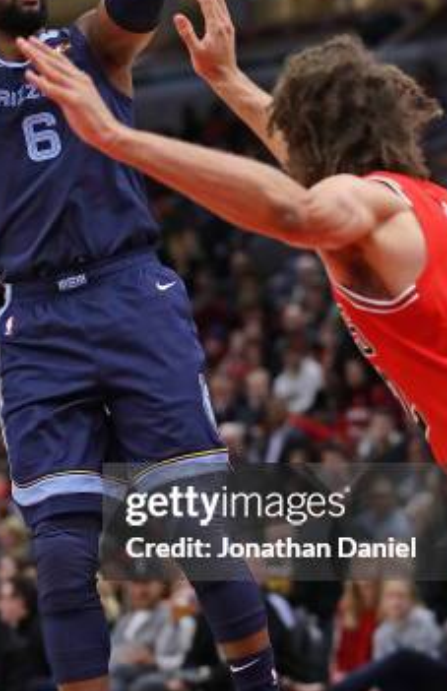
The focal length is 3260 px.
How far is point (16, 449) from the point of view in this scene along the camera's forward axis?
9063mm

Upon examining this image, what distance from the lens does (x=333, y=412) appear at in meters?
24.3

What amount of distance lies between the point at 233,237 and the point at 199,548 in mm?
25940

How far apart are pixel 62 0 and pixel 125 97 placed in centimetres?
4216

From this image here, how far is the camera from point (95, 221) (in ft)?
29.9

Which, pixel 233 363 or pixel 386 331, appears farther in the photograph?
pixel 233 363

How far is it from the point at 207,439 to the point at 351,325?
1.84 m

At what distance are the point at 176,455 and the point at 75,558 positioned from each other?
42 cm

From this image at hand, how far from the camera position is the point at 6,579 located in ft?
68.6

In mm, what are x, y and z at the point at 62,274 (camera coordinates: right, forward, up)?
(-452, 9116, 199)

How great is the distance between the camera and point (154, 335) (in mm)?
9131

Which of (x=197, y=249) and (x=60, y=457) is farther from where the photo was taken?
(x=197, y=249)

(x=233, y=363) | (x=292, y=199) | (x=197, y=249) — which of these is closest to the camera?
(x=292, y=199)

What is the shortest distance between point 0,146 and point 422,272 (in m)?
2.50

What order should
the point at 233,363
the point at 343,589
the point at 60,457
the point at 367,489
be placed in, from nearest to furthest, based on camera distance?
1. the point at 60,457
2. the point at 367,489
3. the point at 343,589
4. the point at 233,363

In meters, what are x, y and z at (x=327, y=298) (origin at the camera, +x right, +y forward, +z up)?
(0.90, 28.13, 0.41)

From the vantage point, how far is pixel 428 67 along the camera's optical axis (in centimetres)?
4095

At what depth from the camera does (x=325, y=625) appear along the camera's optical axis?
64.1 feet

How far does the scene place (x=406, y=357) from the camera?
23.3 feet

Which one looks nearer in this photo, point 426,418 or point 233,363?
point 426,418

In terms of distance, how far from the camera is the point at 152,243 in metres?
9.42

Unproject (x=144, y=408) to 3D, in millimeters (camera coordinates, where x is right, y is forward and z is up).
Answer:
(-219, 9051, -175)

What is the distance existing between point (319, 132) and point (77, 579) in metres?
1.98
